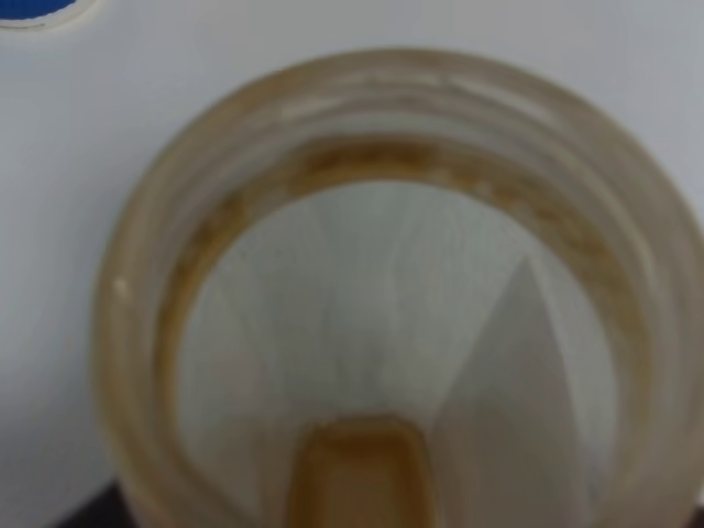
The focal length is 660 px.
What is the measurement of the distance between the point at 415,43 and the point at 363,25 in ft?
0.07

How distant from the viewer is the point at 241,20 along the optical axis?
0.25 m

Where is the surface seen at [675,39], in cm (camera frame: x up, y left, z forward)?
(8.5, -12.1, 24.8)

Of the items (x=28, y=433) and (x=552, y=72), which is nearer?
(x=28, y=433)

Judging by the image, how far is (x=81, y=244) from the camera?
0.20m

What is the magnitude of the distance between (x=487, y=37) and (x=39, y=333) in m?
0.18

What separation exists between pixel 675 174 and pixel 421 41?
0.324 ft

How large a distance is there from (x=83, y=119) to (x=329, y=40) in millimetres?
90

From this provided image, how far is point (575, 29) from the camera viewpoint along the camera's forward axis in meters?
0.25

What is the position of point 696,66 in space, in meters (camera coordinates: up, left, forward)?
(0.073, -0.125, 0.242)

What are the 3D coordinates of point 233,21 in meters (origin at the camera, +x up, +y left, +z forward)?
(0.091, 0.043, 0.247)

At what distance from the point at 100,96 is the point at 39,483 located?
0.13 metres

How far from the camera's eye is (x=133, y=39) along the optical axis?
0.24 metres

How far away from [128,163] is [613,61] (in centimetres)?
17.3

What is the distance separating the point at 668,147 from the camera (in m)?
0.22

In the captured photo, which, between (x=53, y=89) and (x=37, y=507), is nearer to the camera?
(x=37, y=507)

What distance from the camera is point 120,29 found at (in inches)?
9.62

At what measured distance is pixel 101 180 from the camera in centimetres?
21.1

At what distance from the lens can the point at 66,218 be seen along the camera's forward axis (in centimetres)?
20.4

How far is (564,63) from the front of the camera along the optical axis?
0.24m

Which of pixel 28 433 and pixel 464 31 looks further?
pixel 464 31
